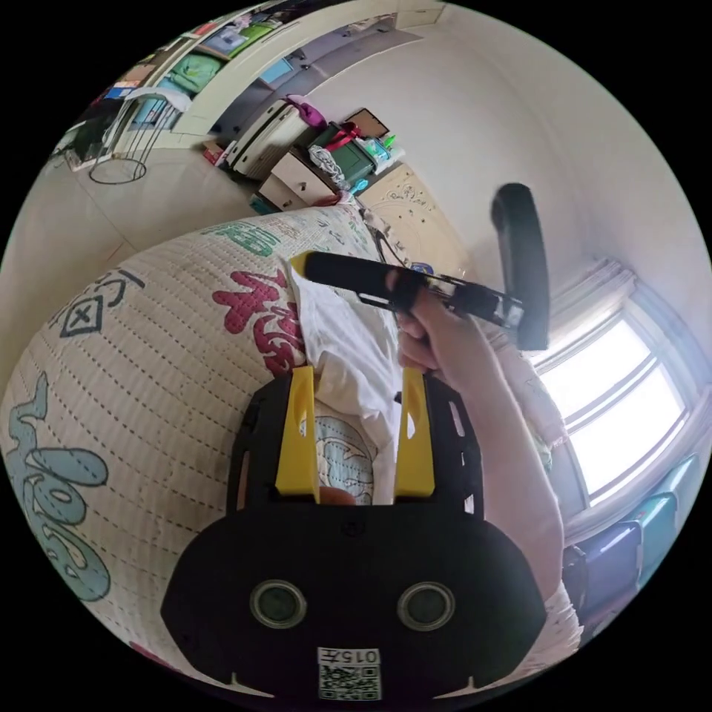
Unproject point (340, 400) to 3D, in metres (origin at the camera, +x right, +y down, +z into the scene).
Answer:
(-0.024, 0.049, 0.273)

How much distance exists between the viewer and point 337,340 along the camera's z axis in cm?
35.4

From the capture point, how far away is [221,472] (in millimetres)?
118

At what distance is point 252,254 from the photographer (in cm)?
27.4

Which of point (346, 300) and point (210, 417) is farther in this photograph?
point (346, 300)

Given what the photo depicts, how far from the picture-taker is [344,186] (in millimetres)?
1588

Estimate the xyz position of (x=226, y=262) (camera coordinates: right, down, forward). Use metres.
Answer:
(-0.175, -0.132, 0.223)

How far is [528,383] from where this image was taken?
166.6 centimetres

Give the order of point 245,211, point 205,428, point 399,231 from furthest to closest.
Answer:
point 399,231 → point 245,211 → point 205,428

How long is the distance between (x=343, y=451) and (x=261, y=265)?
0.290 meters

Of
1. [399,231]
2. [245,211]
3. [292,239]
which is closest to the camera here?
[292,239]

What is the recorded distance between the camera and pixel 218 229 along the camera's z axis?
25.4cm

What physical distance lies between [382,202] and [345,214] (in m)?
1.300

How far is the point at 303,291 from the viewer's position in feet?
1.136

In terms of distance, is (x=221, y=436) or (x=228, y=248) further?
(x=228, y=248)

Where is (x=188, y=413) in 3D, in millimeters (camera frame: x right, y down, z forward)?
(-125, 37, 119)

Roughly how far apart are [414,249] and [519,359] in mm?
1883

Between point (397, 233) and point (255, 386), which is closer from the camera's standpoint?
point (255, 386)

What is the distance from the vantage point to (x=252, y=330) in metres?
0.213

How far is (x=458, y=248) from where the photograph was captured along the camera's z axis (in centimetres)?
251.3

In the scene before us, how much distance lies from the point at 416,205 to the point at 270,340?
2862mm

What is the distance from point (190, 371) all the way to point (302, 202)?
6.930ft

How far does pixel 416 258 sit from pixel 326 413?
2846mm
